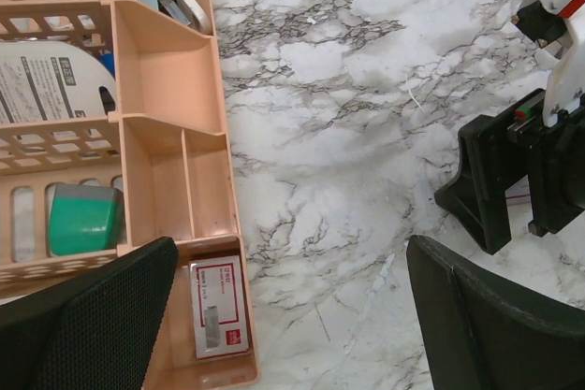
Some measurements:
Query: The teal block located at column 87, row 212 never gets reached by a sideways scan starting at the image centre if the scan goes which way, right or left?
A. right B. left
Result: A
Query: The peach organizer located at column 156, row 144 should sit in the middle of the final image. Trimming is not allowed, only adding canvas: which side, left or right?
A. right B. left
Result: B
